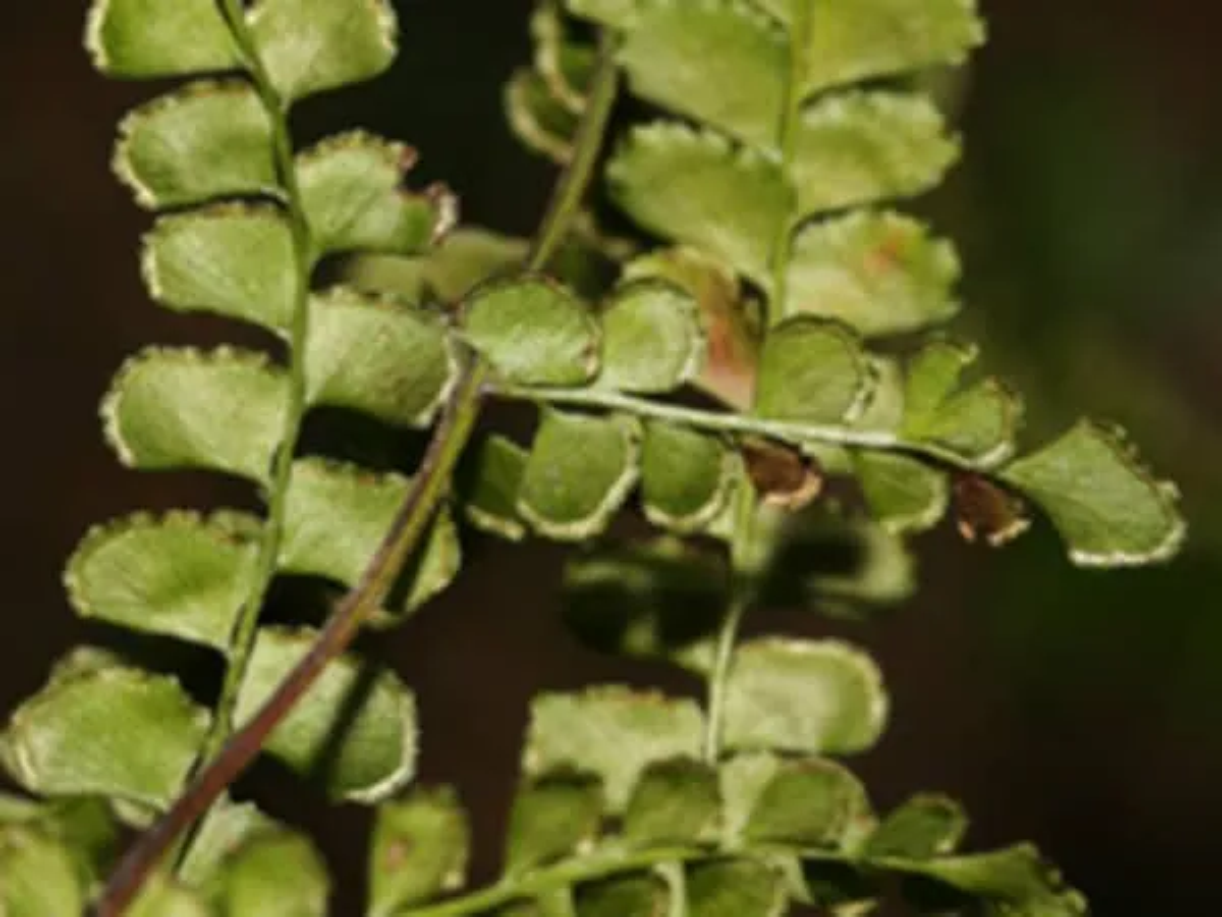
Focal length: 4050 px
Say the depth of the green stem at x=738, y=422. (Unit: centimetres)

21.1 centimetres.

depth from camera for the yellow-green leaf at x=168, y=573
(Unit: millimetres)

212 millimetres.

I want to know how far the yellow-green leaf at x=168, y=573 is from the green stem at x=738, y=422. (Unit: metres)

0.031 metres.

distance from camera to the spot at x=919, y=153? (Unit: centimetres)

23.8 centimetres.

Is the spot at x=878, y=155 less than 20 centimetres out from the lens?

No.

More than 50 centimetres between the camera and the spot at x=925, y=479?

No.

